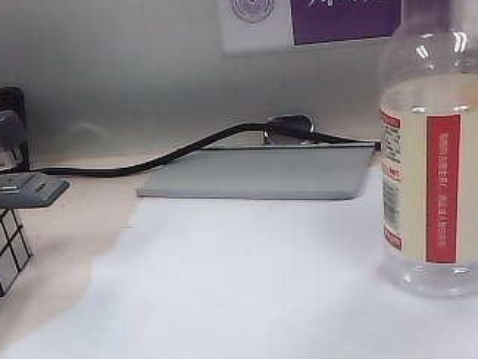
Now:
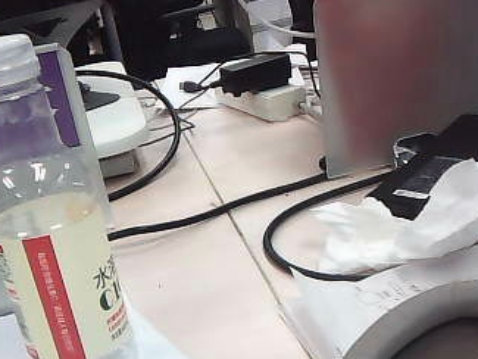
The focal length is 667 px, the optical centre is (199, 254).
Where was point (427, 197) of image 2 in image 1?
out of view
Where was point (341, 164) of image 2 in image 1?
out of view
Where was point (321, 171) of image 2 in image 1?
out of view
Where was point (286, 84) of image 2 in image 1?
out of view
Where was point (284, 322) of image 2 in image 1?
out of view
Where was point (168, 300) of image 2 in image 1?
out of view
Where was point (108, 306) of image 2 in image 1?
out of view
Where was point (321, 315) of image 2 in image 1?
out of view
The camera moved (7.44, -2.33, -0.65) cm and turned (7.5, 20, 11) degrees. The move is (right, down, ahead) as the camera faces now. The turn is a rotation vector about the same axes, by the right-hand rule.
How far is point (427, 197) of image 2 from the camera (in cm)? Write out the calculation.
Match in image 1: out of view, so can't triangulate
Depth by eye ≈ 50.4 cm
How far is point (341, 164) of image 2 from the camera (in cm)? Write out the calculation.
Match in image 1: out of view, so can't triangulate
Depth by eye ≈ 63.6 cm
